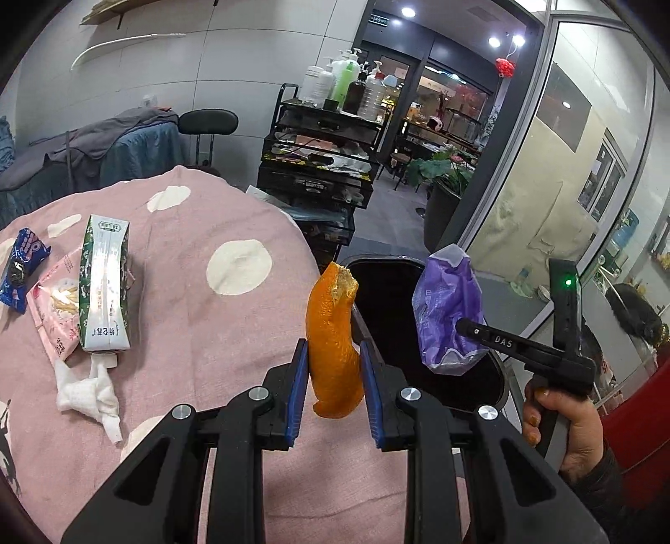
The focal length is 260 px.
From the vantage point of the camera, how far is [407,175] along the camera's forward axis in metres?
2.088

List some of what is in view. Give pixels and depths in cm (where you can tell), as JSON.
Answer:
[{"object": "orange peel", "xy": [334, 343], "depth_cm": 11.0}, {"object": "dark trash bin", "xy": [390, 310], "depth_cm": 50.6}, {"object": "pink packet", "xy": [55, 310]}, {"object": "crumpled tissue", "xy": [90, 393]}, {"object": "pink spotted cloth", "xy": [201, 301], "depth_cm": 21.1}, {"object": "milk carton", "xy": [105, 285]}]

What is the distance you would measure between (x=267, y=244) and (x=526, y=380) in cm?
134.7

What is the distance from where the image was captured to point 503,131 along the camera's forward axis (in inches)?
43.29

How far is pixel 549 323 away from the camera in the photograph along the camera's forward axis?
2.812 feet

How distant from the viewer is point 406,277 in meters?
0.457

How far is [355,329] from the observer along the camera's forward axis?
0.978 ft

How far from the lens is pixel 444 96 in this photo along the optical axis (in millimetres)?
3289

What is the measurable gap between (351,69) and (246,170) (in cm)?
78.1

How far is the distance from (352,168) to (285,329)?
616mm

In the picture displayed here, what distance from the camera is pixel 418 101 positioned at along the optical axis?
3.395 meters

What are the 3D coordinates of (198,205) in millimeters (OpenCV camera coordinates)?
(-176, -96, 286)

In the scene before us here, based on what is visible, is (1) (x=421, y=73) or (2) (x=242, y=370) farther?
(1) (x=421, y=73)

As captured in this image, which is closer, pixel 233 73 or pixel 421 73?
pixel 233 73

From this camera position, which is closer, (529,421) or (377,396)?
(377,396)

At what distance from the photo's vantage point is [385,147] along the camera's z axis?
3.839 metres

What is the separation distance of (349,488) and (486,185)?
5.443 ft

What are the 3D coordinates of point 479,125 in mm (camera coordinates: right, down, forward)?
(2555, -2763, 3431)
